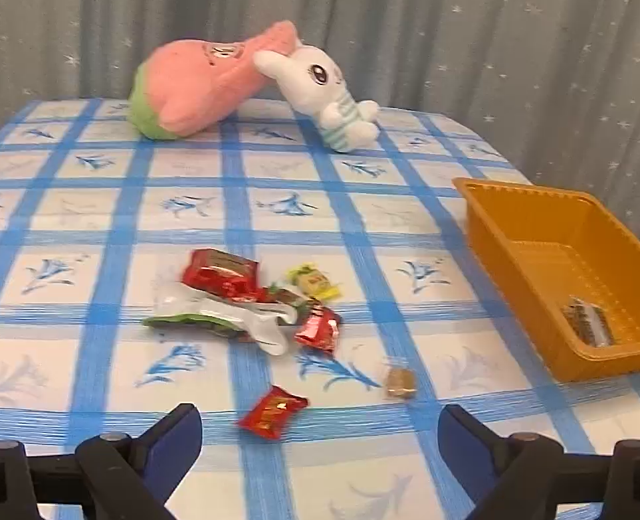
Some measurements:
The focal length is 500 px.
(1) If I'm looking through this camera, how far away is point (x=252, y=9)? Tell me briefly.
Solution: It's roughly 743 millimetres from the lens.
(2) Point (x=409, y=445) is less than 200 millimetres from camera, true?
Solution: No
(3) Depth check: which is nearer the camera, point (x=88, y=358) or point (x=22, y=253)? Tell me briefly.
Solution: It's point (x=88, y=358).
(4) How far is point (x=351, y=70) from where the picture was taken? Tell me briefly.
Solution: I'd say 878 millimetres.
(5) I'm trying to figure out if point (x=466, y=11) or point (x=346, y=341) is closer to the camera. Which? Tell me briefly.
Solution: Pretty sure it's point (x=346, y=341).
